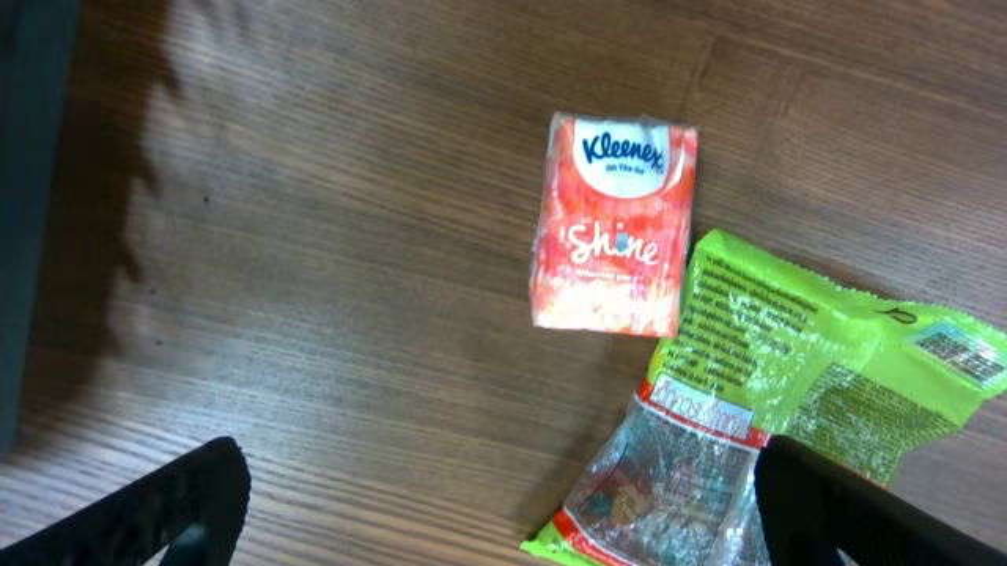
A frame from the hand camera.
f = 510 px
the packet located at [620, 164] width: 0.051 metres.
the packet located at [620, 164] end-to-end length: 0.073 metres.
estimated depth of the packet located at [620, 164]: 0.170 metres.
